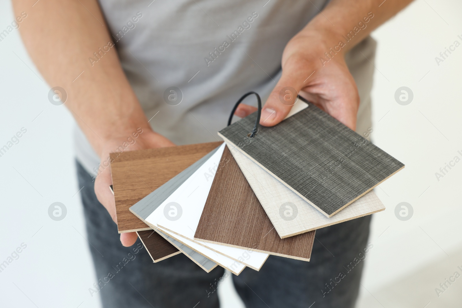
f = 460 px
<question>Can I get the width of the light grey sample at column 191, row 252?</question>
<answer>3.4 inches</answer>
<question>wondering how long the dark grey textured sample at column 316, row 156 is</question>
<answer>5.8 inches</answer>
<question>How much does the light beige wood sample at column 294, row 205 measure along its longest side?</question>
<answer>5.3 inches</answer>
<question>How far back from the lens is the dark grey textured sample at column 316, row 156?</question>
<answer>15.8 inches</answer>
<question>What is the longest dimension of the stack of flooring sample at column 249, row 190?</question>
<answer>9.5 inches</answer>
